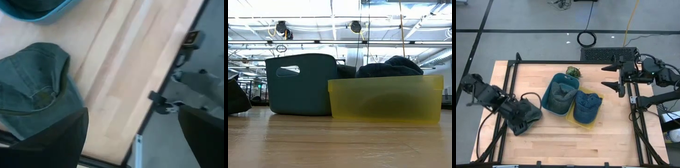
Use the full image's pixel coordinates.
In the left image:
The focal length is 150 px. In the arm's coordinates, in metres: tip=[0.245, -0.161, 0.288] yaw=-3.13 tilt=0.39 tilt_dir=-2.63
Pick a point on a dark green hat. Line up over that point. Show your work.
Dark green hat: at (24, 93)
Spot straight below the gripper: (82, 75)
Error right in the image: about -0.129 m
Error up in the image: about -0.032 m
Image right, in the arm's axes = (cos(yaw), sin(yaw)) = (cos(-3.13), sin(-3.13)) = (-1.000, -0.012)
Image up, in the arm's axes = (-sin(yaw), cos(yaw)) = (0.012, -1.000)
Move = error right * image right + error up * image up = -0.129 * (-1.000, -0.012) + (-0.032) * (0.012, -1.000) = (0.129, 0.034) m
New position = tip + move = (0.245, -0.161) + (0.129, 0.034) = (0.374, -0.127) m
Length of the move = sqrt(0.129^2 + 0.034^2) = 0.133 m
Lined up before moving (within 0.02 m)? 0.133 >= 0.02, so no
